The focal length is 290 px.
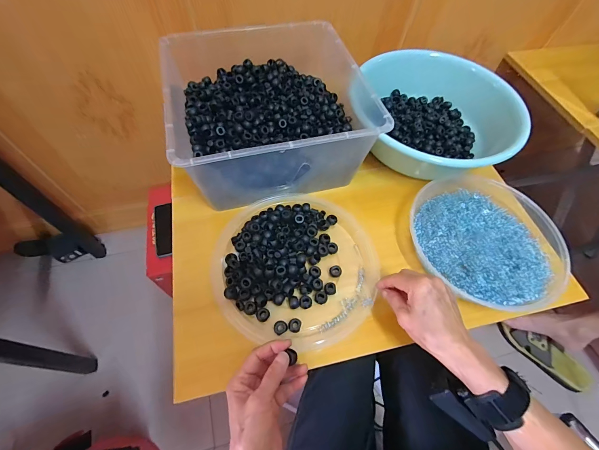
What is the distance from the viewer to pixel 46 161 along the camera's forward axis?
711mm

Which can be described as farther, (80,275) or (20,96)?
(80,275)

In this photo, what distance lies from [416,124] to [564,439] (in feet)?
1.551

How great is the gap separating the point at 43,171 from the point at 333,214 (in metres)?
0.761

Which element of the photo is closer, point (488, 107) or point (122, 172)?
point (488, 107)

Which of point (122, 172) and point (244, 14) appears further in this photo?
point (122, 172)

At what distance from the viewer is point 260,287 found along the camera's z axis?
39.9 cm

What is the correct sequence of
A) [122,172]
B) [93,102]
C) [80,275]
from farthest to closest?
1. [80,275]
2. [122,172]
3. [93,102]

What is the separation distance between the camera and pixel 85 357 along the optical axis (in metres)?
0.769

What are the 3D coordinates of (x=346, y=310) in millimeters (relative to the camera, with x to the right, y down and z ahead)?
(64, 117, 400)

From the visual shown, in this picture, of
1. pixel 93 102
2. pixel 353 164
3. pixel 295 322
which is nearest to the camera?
pixel 295 322

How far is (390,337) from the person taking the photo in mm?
381

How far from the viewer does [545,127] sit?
0.995 metres

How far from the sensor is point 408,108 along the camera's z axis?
22.94 inches

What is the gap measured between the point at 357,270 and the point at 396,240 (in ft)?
0.295

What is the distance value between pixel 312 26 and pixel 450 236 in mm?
456

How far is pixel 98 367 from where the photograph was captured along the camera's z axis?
2.564 feet

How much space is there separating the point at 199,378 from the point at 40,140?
671 millimetres

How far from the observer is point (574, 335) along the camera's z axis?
718 mm

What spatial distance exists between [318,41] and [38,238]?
1054 mm

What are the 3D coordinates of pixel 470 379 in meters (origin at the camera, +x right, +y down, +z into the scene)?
(0.170, 0.153, 0.289)

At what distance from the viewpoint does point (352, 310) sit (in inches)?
15.82

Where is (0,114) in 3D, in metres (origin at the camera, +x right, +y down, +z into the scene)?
(-0.601, -0.222, 0.584)
